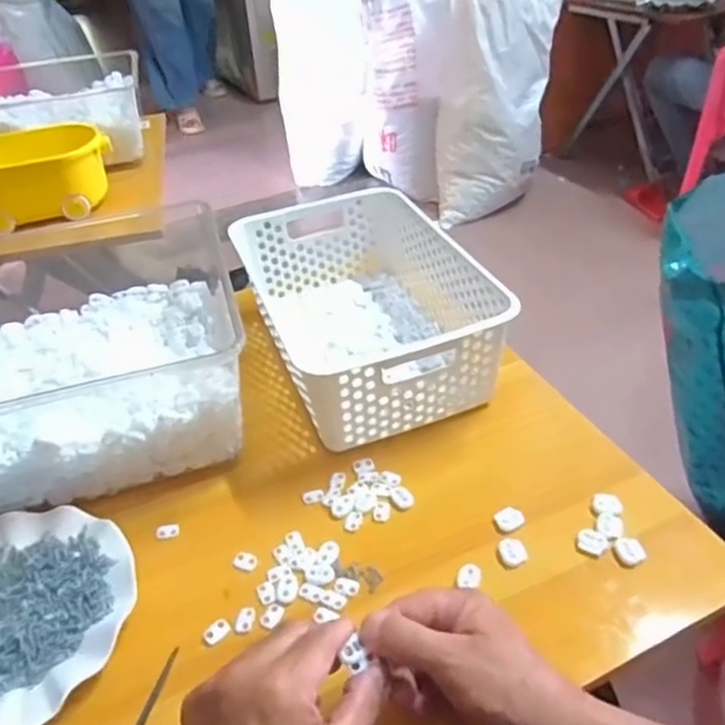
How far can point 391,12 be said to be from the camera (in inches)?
74.54

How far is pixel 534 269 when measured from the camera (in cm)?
139.7

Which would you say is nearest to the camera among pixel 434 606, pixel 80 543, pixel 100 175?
pixel 434 606

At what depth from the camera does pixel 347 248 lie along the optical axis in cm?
80.8

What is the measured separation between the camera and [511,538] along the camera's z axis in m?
0.52

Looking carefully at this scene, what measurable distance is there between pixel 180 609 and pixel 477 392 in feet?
1.02

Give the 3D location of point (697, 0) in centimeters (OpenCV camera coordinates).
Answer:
(86.5, -93.5, 170.2)

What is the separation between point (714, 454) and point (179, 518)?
68.2 centimetres

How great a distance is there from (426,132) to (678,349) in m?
1.40

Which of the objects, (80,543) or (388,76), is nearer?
(80,543)

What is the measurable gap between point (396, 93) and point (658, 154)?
0.81m

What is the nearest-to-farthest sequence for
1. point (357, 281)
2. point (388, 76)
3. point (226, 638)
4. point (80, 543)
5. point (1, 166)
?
point (226, 638)
point (80, 543)
point (357, 281)
point (1, 166)
point (388, 76)

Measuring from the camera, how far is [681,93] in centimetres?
182.7

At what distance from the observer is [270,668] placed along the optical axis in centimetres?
34.4

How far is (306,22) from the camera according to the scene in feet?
7.06

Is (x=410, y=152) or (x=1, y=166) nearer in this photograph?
(x=1, y=166)

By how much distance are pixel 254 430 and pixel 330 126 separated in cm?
179.9

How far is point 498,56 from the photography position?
5.812 feet

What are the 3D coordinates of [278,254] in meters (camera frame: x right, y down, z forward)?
(-0.099, -0.127, 0.782)

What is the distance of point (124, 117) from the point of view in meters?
1.17

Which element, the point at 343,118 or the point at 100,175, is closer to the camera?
the point at 100,175

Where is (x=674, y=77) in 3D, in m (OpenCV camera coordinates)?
(0.865, -0.792, 1.832)

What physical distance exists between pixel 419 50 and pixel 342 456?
166.6cm
